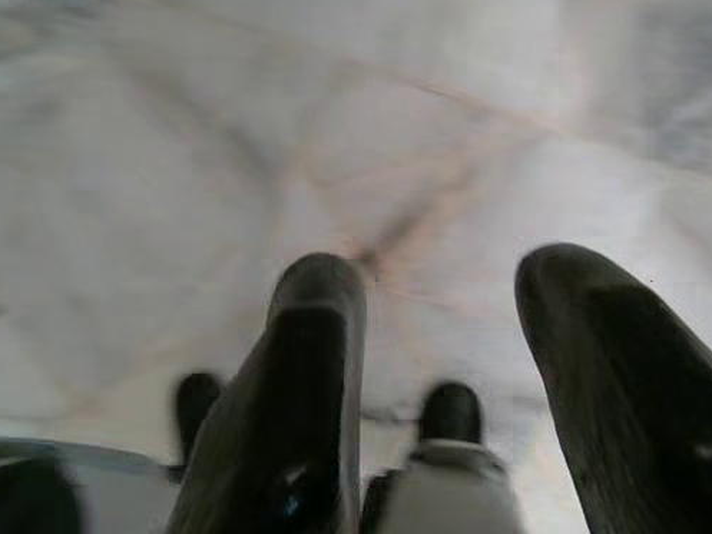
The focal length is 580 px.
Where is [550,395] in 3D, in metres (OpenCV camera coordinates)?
(0.033, 0.022, 0.096)

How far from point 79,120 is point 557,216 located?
26.07 inches

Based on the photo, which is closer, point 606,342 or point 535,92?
point 606,342

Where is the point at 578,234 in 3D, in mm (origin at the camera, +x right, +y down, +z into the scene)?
(247, -37, 636)

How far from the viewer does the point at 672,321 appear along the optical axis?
7.0cm

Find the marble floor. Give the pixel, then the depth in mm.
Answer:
(390, 130), 672 mm

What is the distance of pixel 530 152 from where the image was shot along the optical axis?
0.651m

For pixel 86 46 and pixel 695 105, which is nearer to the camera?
pixel 695 105

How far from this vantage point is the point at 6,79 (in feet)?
2.792

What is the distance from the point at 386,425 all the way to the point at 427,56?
0.429 meters

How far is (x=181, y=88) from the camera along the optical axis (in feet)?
2.577

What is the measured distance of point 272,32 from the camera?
759 mm

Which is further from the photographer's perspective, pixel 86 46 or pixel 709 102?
pixel 86 46

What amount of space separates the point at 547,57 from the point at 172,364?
564 millimetres

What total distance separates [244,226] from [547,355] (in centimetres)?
62.2

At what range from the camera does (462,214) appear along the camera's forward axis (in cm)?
65.1

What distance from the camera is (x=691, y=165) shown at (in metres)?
0.629

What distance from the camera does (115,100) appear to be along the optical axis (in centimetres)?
81.5
